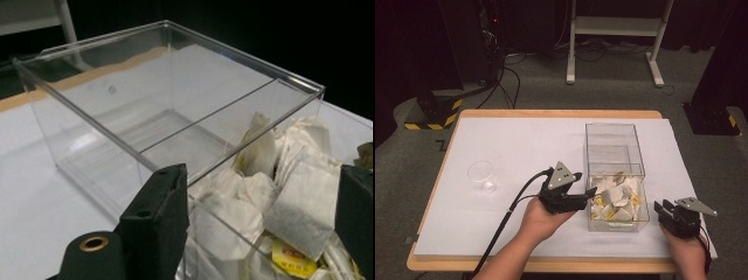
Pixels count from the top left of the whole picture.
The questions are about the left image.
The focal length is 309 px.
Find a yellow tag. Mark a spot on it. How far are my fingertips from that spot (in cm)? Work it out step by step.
Where the fingertips would meet: pixel (258, 191), depth ≈ 11.4 cm
Yellow tag: pixel (294, 256), depth ≈ 19.0 cm
Forward = object depth − fingertip depth = 19.0 − 11.4 = 7.6 cm
Right of the fingertips ≈ 2.8 cm
Down from the fingertips ≈ 4.5 cm
Total distance = √(forward² + right² + down²) = √(7.6² + 2.8² + 4.5²) = 9.3 cm
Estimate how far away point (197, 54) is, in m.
0.31
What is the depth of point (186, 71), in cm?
33.8
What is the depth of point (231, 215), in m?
0.20
